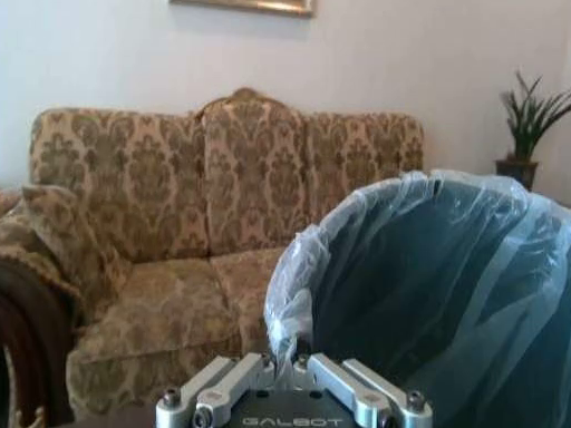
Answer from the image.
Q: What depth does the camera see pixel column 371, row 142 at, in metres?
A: 2.04 meters
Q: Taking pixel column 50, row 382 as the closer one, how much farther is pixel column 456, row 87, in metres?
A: 1.58 meters
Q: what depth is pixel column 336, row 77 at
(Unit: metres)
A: 2.25 meters
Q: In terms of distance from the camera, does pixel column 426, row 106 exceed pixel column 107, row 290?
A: yes
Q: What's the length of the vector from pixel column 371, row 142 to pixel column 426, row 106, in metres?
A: 0.73 meters
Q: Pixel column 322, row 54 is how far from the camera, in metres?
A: 2.20 meters
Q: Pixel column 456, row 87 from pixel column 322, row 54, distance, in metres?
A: 1.05 meters
